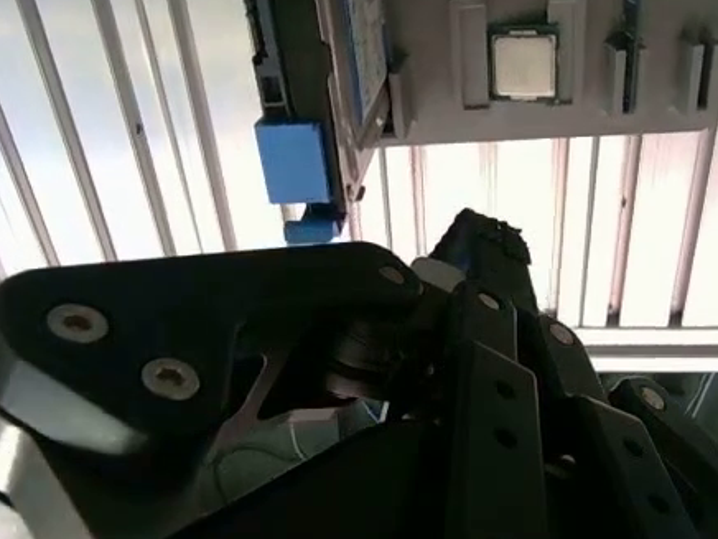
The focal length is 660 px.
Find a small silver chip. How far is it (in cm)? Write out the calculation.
Location: (522, 55)
Opposite edges: (524, 32), (524, 99)
Size in pixels = 99 - 32 = 67 px
True size ≈ 3.2 cm
Distance = focal length · true size / size in pixels = 660 · 3.2 / 67 = 31.5 cm
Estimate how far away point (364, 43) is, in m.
0.252
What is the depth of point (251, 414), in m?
0.097
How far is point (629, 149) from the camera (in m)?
0.363
